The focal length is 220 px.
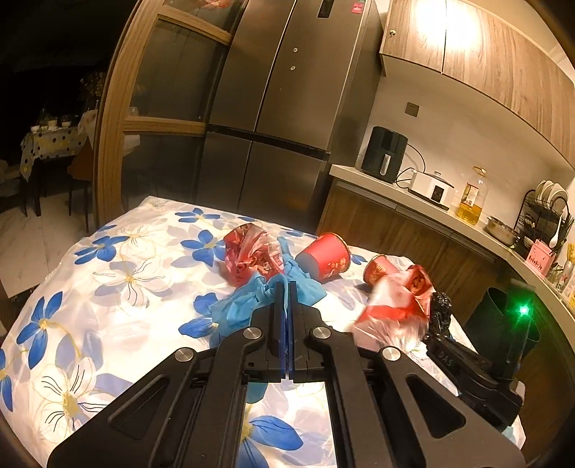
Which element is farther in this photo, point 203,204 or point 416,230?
point 203,204

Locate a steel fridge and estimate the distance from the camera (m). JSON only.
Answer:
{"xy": [280, 108], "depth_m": 0.858}

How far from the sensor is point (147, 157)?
3.095 feet

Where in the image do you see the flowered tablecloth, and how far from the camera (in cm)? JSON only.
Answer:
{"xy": [119, 288], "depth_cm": 20.4}

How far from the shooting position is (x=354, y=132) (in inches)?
42.64

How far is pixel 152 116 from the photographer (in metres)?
0.85

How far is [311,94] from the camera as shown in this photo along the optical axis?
30.74 inches

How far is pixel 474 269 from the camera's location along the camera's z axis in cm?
74.8

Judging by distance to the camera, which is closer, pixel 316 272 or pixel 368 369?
pixel 368 369

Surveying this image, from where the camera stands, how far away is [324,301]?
1.038 feet

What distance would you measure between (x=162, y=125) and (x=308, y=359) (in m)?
1.18

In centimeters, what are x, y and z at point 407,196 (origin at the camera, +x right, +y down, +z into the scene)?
(51.6, -16.6, 83.3)

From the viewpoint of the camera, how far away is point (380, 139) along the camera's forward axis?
1.09 metres

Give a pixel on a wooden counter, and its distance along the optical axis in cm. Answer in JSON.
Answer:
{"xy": [424, 212], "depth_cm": 81.4}

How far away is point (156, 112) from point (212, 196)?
1.863 feet

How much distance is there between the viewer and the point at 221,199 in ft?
3.75

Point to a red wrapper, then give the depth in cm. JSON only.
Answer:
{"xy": [248, 252], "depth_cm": 27.8}

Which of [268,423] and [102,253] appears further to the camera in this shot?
[102,253]

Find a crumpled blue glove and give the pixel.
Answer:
(248, 302)

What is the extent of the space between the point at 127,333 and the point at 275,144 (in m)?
0.91

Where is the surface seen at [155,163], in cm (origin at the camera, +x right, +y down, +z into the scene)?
(-70.7, -38.9, 100.9)

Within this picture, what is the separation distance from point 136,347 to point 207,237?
25.6 cm
